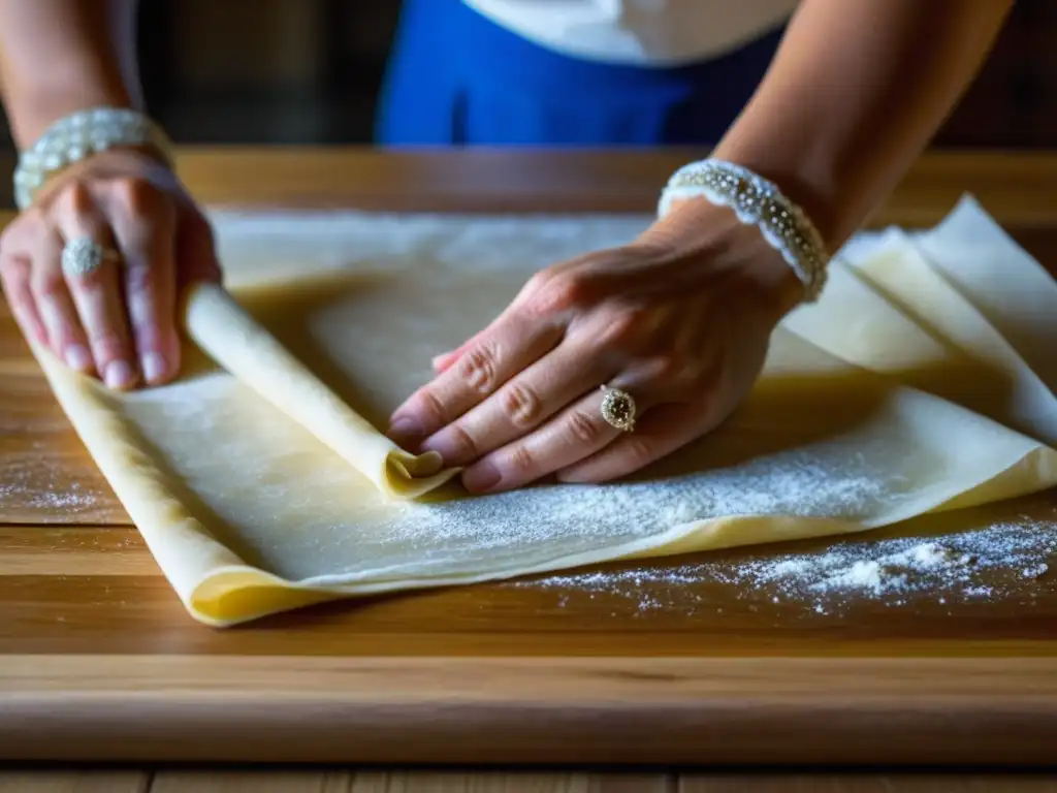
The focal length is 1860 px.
the pearl bracelet @ 757,214 distance from viewpoint (inches):
27
